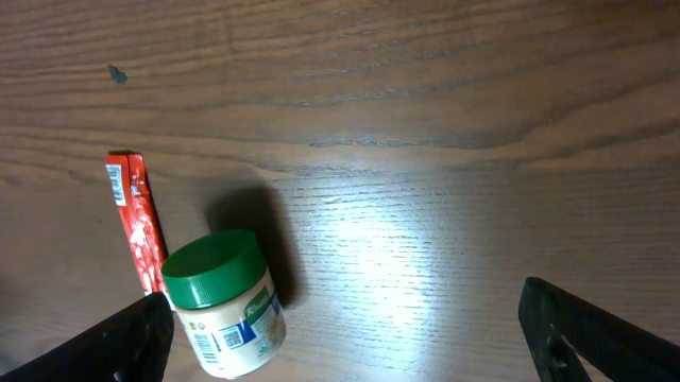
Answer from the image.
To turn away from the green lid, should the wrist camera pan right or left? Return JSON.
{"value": "right"}
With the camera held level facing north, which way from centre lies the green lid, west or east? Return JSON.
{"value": "west"}
